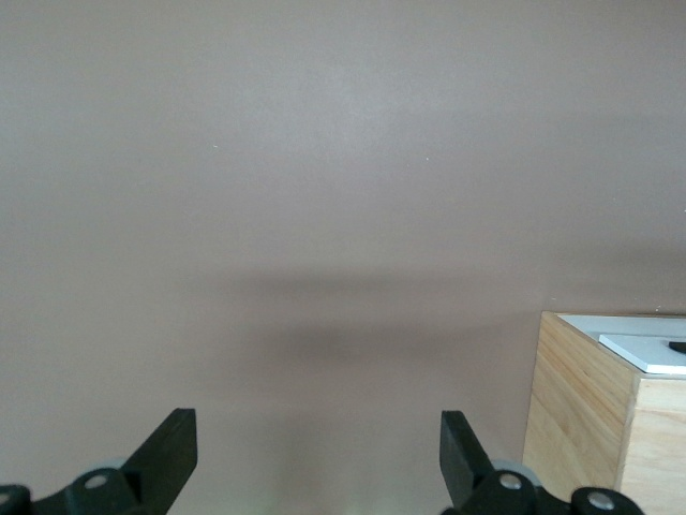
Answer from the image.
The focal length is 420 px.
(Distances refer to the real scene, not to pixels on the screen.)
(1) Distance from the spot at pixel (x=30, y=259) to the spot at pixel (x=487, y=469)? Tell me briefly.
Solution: ~25.9 inches
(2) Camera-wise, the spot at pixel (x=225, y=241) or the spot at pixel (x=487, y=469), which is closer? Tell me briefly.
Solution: The spot at pixel (x=487, y=469) is nearer.
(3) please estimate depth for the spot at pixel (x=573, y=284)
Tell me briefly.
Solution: Approximately 22.5 inches.
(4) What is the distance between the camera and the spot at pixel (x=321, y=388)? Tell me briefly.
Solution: 23.6 inches from the camera.
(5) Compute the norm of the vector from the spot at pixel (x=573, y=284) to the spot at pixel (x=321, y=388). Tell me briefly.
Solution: I get 15.1 inches.
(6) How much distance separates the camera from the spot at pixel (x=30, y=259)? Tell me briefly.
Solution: It's about 22.3 inches away.
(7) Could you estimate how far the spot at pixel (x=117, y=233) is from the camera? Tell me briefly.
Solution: That's 22.0 inches.
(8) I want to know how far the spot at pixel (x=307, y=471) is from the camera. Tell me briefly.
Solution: Roughly 24.7 inches.
